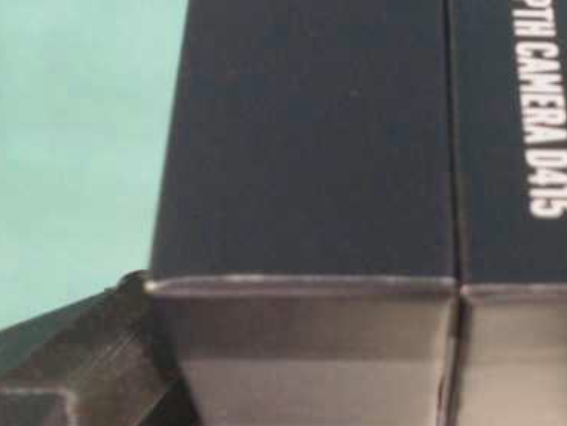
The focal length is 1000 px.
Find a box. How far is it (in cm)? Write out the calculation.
Location: (304, 273)
Edge pixels: (160, 206), (451, 206)
Apparent size = 451 - 160 = 291 px
Physical size ~ 2.7 cm
Depth = focal length * physical size / apparent size = 1000 * 2.7 / 291 = 9.3 cm
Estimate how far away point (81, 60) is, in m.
0.431
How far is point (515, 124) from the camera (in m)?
0.100
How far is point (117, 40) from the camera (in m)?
0.426
